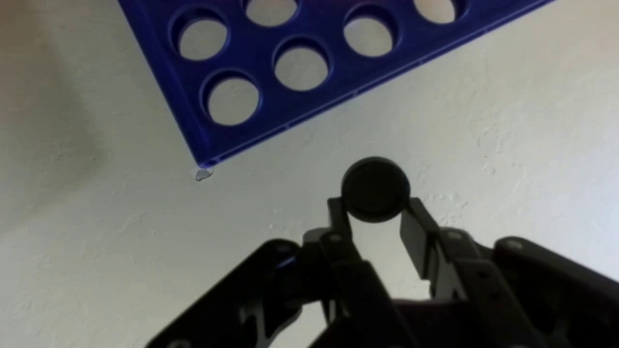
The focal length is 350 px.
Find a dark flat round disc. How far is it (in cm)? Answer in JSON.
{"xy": [375, 188], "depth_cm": 16.9}
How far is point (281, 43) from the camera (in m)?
0.160
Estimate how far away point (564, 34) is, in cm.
36.2
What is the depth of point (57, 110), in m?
0.298
